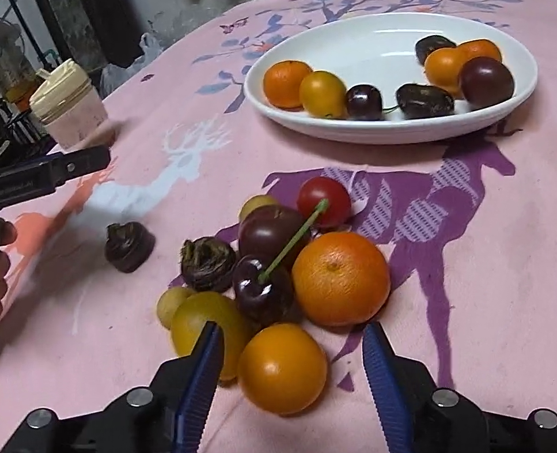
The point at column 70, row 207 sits 33.2cm from the camera.
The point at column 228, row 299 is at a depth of 15.4cm.
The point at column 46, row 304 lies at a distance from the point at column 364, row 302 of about 24.9cm.
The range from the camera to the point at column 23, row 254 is 31.1cm.
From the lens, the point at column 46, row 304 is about 24.1cm away.
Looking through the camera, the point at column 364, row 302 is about 13.9cm away.
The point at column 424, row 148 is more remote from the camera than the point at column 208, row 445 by 8.4cm.
